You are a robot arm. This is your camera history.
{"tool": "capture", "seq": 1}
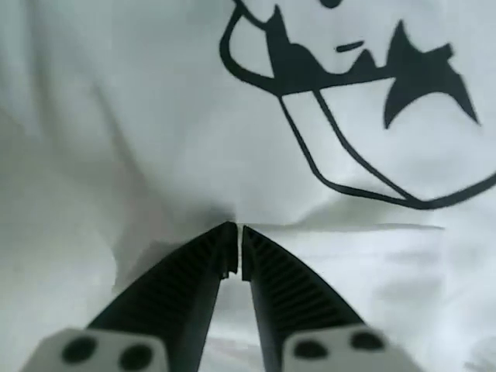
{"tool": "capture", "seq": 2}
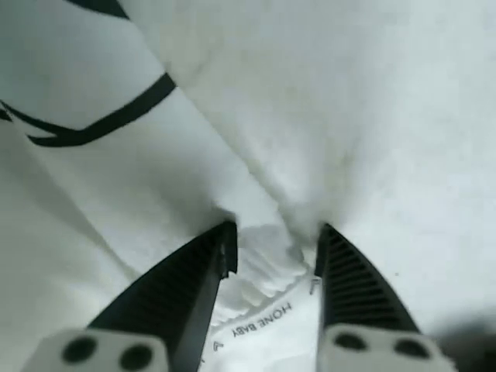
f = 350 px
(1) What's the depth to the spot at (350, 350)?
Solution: 2.8 inches.
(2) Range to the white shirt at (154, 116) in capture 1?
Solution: Depth: 4.9 inches.
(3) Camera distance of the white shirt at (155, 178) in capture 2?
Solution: Around 4.7 inches.
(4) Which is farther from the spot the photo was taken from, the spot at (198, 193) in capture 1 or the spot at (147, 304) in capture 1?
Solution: the spot at (198, 193) in capture 1
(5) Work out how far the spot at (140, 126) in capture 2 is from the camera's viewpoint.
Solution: Looks like 4.3 inches.
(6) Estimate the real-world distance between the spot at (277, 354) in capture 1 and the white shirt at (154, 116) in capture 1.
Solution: About 3.5 inches, straight-line.
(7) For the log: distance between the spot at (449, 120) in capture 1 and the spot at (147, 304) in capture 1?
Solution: About 5.4 inches.
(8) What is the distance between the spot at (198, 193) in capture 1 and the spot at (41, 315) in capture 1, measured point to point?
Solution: The distance is about 2.8 inches.
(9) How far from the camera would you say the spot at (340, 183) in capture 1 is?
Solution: Estimated at 5.7 inches.
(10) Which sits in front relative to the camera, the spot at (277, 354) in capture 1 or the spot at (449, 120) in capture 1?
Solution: The spot at (277, 354) in capture 1, by the look of it.
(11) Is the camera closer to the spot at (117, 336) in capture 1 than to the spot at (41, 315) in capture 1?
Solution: yes
